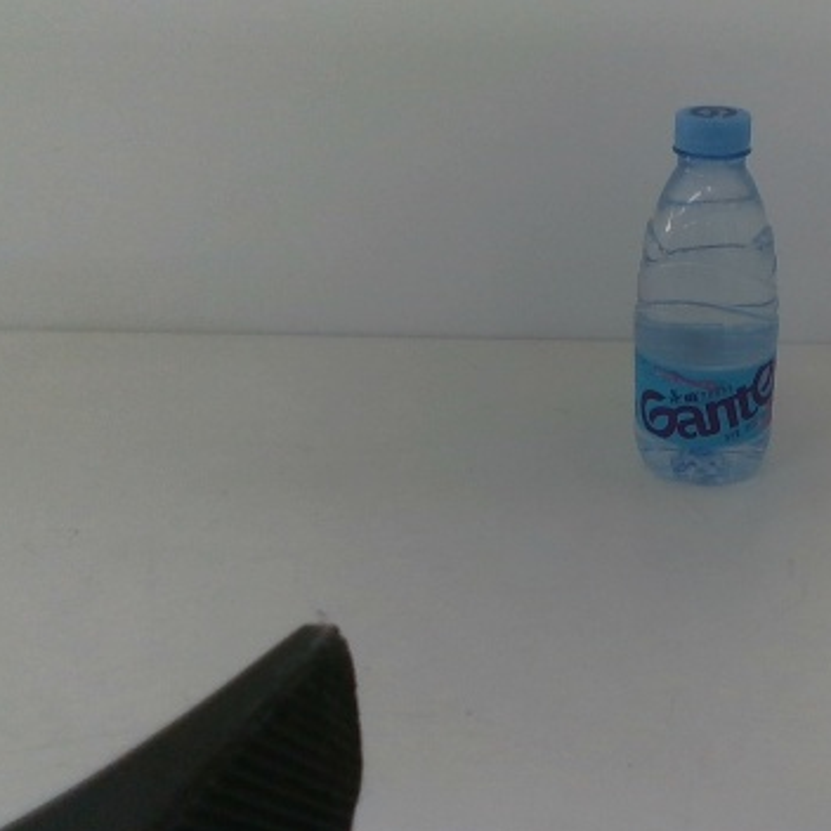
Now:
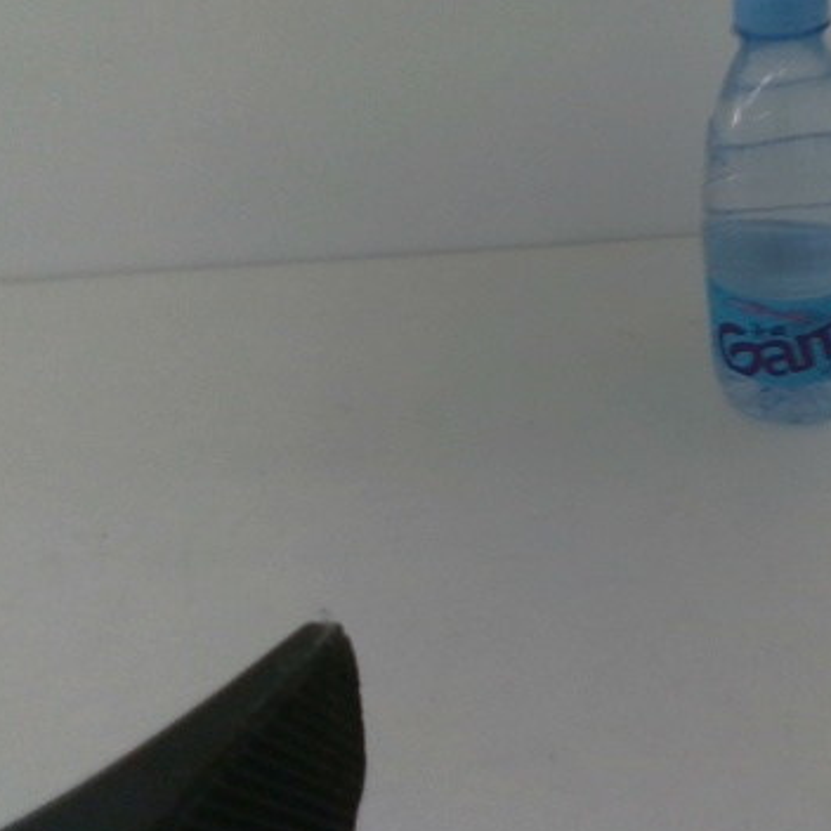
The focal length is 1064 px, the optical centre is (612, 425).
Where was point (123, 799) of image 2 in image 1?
on the gripper
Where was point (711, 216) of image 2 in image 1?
[642, 303]
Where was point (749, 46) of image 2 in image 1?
[685, 162]
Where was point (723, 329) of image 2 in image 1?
[645, 396]
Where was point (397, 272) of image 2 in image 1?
[357, 347]
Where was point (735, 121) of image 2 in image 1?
[667, 229]
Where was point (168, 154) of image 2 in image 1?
[163, 224]
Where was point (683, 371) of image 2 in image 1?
[607, 441]
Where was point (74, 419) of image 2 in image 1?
[49, 439]
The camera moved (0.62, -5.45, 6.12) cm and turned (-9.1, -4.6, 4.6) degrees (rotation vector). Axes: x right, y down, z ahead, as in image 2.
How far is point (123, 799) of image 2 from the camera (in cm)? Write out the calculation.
Same point in image 1: it moves with the camera, so can't triangulate
Depth by eye ≈ 8.2 cm
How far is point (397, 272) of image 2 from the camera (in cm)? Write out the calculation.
Same point in image 1: (357, 347)
Lens distortion: small
Without the rotation = (357, 347) rotated by (9.1, 4.6, -4.6) degrees = (429, 194)
Shift in y = 194 - 272 = -78 px
Pixels from centre = 194 - 425 = -231 px
Depth = (focal length · move down - pixels from centre · move ahead) / shift = (1064 · (-5.45) - (-231) · 6.12) / (-78) = (-5798.8 - (-1413.72)) / (-78) = -4385.08 / (-78) = 56.2 cm
